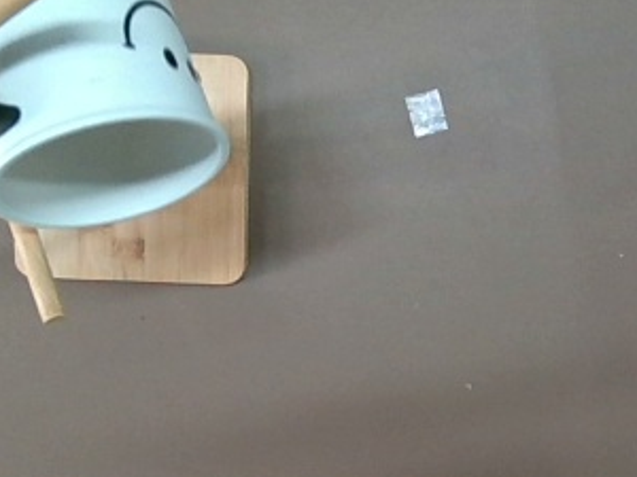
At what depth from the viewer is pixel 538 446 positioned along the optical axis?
1.927ft

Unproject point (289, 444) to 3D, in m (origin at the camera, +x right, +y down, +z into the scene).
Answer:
(-0.021, 0.152, 0.607)

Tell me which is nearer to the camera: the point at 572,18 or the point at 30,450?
the point at 572,18

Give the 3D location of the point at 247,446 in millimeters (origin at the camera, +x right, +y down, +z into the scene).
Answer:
(-52, 154, 610)

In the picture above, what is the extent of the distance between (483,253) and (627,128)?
0.139 m

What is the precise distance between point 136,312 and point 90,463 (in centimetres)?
11.8

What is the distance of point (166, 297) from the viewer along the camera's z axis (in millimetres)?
616

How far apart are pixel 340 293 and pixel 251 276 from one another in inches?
2.57

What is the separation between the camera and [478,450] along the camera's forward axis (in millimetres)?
592

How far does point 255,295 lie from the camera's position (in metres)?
0.609

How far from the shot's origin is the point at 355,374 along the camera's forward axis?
60.2cm

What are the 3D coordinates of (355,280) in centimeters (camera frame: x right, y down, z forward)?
(2.8, 3.1, 60.1)

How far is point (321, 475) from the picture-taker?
605mm

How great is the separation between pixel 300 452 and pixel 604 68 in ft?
1.172

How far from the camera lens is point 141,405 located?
618 millimetres

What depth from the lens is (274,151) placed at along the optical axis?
60.7cm

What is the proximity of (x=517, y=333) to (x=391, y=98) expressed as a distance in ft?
0.632

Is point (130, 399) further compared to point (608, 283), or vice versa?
point (130, 399)

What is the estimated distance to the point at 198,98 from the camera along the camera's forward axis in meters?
0.334

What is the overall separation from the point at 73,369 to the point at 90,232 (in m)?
0.102
